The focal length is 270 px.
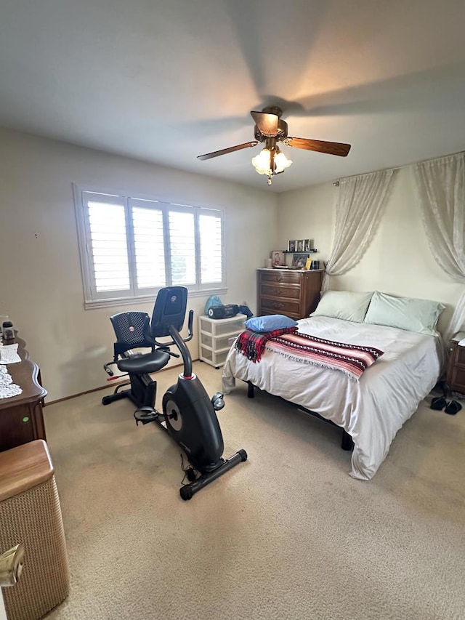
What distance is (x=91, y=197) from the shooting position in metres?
2.87

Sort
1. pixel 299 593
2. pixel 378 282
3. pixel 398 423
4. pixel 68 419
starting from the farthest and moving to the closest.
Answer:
pixel 378 282, pixel 68 419, pixel 398 423, pixel 299 593

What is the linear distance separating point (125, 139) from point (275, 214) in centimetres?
282

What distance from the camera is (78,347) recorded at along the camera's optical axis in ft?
9.70

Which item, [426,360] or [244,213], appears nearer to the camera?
[426,360]

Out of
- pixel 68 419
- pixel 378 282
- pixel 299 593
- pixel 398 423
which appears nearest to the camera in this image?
pixel 299 593

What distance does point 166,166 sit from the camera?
11.0ft

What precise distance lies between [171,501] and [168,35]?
8.45ft

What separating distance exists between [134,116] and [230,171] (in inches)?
63.2

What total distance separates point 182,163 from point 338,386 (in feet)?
9.63

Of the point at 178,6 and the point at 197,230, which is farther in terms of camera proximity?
the point at 197,230

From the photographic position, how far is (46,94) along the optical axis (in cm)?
185

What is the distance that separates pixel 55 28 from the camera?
1331mm

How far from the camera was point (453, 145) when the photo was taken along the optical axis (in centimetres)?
269

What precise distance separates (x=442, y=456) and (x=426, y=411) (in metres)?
0.69

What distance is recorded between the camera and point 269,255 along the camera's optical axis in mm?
4762

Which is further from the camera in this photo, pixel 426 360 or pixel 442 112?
pixel 426 360

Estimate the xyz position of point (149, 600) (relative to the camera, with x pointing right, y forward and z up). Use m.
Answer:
(-0.36, 1.20, -1.27)

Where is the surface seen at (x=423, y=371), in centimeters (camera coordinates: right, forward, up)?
(175, 252, -57)

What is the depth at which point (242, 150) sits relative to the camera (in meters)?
2.78

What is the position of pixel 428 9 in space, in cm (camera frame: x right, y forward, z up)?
(87, 122, 134)

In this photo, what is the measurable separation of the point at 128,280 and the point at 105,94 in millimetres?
1809

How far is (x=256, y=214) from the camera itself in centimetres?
445
